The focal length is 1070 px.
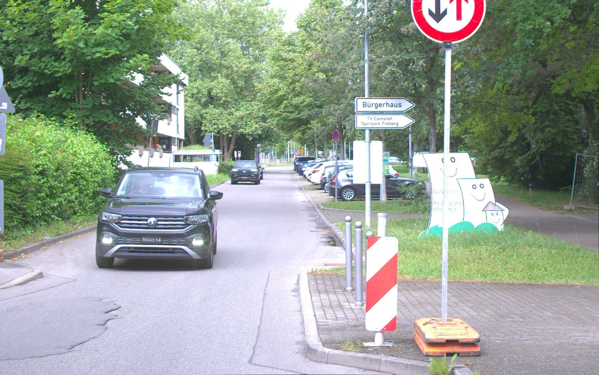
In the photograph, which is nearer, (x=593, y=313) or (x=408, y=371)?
(x=408, y=371)

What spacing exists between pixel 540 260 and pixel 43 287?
8.15 m

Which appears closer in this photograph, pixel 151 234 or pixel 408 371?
pixel 408 371

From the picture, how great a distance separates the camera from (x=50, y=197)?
21.9 m

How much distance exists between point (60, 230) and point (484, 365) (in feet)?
49.0

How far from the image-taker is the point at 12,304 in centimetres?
1218

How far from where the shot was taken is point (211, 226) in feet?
54.2

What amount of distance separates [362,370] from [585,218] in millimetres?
26830

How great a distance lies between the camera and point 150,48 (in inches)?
1277

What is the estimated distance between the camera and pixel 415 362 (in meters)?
8.04

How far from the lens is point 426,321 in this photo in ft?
35.0

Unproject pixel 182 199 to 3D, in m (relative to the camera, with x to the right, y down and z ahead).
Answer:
(-1.81, 0.24, 16.90)

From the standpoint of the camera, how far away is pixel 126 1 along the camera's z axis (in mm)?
31030

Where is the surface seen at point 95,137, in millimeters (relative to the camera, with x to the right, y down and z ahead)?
(-5632, -1280, 29768)

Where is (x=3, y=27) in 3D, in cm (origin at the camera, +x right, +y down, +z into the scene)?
(-823, -435, 2996)

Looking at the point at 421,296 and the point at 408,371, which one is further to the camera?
the point at 421,296

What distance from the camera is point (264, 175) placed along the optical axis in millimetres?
76418

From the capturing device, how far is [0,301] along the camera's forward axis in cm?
1235

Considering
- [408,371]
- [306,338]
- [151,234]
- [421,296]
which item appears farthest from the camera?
[151,234]

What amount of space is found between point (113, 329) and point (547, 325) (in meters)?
4.29

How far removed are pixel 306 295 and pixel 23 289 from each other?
363 centimetres

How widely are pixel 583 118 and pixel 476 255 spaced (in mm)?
29440

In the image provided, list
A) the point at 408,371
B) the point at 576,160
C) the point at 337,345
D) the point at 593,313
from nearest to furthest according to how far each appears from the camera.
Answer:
the point at 408,371
the point at 337,345
the point at 593,313
the point at 576,160
